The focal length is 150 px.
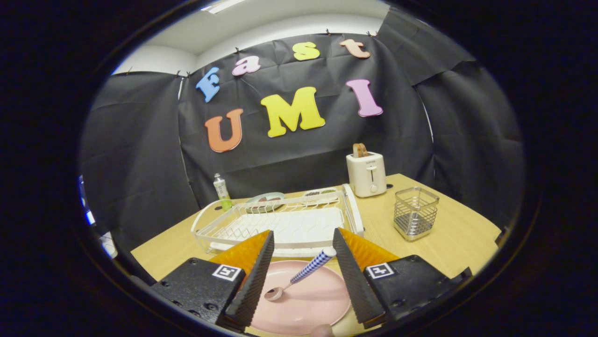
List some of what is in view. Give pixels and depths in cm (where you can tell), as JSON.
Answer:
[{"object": "spoon", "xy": [303, 274]}, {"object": "bottle", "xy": [221, 189], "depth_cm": 66.5}, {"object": "wire basket", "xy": [416, 213]}, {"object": "toaster", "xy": [366, 174], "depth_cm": 52.6}, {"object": "white dish rack", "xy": [281, 224], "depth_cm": 44.9}, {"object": "pink plate", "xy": [308, 304]}]

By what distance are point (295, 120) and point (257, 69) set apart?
1.880 ft

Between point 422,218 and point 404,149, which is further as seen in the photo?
point 404,149

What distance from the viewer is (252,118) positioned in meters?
0.877

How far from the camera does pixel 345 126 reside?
83.6 cm

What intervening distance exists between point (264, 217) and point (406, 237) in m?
0.464

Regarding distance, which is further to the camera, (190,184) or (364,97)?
(190,184)

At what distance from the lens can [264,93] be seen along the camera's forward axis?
84.0 cm

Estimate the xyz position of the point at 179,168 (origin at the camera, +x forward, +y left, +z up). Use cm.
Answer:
(85.1, 94.5, 3.1)

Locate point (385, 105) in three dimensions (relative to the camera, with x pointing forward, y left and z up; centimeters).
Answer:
(77.4, -53.2, 49.5)

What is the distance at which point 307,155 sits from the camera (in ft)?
2.908

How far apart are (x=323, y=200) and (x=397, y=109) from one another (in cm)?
82.2

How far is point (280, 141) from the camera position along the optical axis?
0.890m

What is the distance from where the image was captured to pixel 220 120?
0.884 meters

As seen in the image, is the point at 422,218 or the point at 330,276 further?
the point at 422,218

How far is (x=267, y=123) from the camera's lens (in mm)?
878

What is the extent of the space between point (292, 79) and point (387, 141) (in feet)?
2.540

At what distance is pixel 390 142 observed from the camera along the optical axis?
820 millimetres
